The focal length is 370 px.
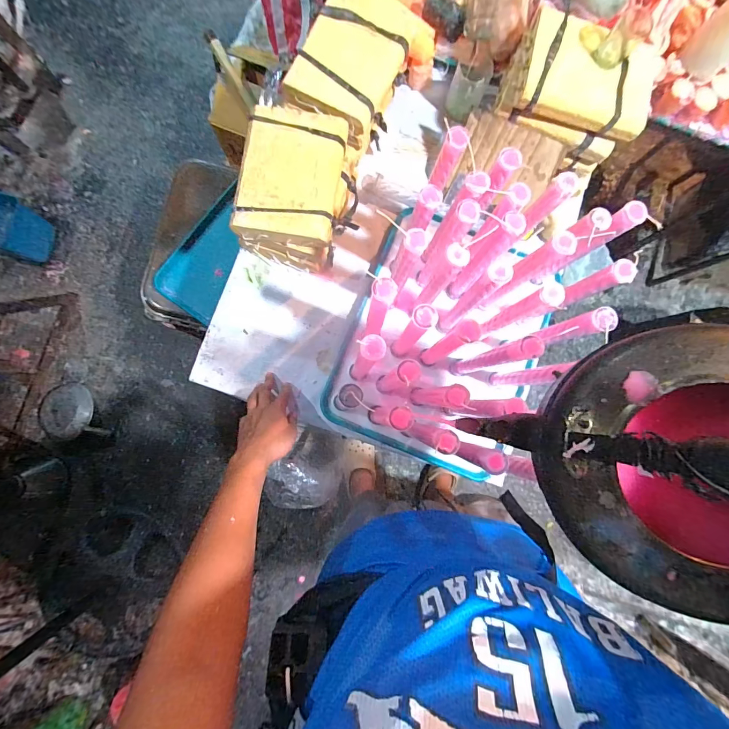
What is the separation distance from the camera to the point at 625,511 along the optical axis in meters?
0.258

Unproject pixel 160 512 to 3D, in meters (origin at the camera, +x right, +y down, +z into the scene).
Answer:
(-0.772, 0.558, 1.392)

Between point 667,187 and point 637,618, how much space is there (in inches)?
65.85

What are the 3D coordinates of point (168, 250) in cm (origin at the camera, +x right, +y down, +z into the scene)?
(-52.9, -30.8, 99.6)

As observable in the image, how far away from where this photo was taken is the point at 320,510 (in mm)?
1374

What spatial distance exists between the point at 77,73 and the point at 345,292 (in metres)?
1.623

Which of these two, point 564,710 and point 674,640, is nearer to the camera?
point 564,710

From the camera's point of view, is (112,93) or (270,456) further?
(112,93)

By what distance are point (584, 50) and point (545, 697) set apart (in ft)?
2.769

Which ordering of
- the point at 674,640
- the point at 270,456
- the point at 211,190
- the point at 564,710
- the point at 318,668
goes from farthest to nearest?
the point at 674,640
the point at 211,190
the point at 270,456
the point at 318,668
the point at 564,710

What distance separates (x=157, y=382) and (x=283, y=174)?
3.667ft

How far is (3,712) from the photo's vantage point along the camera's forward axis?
48.53 inches

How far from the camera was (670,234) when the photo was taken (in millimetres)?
1529

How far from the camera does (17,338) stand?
137.2 centimetres

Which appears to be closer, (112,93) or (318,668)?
(318,668)

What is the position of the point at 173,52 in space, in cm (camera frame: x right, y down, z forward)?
(-75.6, -123.7, 146.3)

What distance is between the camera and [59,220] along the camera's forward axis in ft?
4.638

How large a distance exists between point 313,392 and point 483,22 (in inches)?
29.54

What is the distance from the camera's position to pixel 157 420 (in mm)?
1409

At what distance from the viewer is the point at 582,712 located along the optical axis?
250 mm

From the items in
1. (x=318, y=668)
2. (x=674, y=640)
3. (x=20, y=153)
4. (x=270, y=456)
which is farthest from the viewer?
(x=20, y=153)

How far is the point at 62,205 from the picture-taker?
141.1 centimetres

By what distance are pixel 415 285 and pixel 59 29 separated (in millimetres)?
1907
